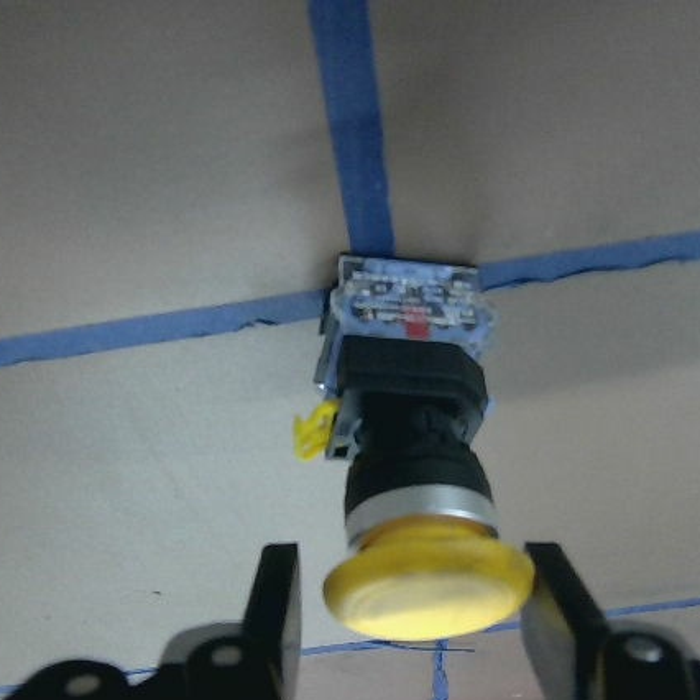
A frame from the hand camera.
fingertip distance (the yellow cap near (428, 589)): 29 millimetres.
